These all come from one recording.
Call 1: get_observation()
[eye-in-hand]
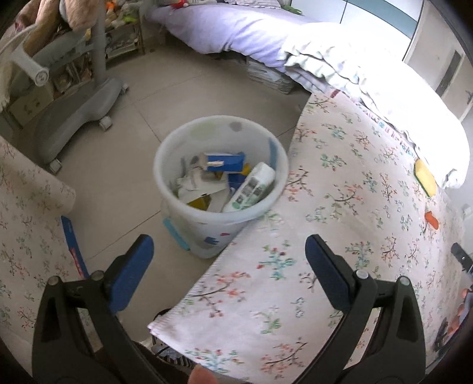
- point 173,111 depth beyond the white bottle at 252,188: 47cm
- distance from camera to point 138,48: 103cm
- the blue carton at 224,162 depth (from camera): 27cm
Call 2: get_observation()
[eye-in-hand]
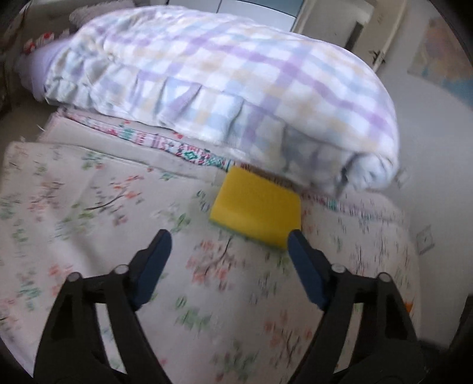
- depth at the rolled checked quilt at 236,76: 16cm
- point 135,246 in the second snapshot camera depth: 14cm
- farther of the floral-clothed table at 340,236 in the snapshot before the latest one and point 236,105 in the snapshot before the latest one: Point 236,105 in the snapshot before the latest one
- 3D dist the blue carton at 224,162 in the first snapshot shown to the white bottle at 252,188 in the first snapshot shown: 5cm
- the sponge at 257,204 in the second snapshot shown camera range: 17cm
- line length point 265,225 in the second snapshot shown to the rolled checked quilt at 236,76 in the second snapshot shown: 15cm
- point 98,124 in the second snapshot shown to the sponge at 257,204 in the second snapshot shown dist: 24cm
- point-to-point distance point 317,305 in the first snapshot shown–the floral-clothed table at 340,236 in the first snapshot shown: 9cm
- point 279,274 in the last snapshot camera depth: 16cm
